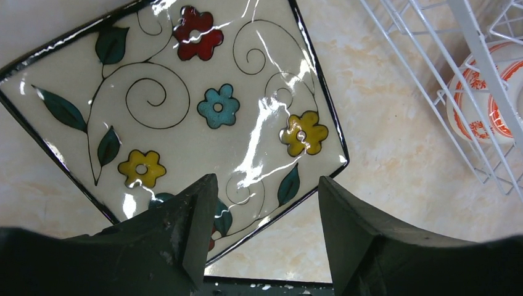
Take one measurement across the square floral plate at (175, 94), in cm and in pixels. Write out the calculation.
Actual size: about 21.3 cm
Edge pixels: (75, 182), (314, 53)
Size in the image = sqrt((314 - 75)^2 + (182 - 53)^2) = 272 px
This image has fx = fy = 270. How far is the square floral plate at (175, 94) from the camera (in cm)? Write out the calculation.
Distance from the camera = focal length * actual size / size in the image = 270 * 21.3 / 272 = 21.1 cm
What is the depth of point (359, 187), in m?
0.326
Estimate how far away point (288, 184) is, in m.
0.266
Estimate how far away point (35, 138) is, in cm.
17.6
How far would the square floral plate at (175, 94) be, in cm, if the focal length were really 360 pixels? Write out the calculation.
Distance from the camera = focal length * actual size / size in the image = 360 * 21.3 / 272 = 28.2 cm
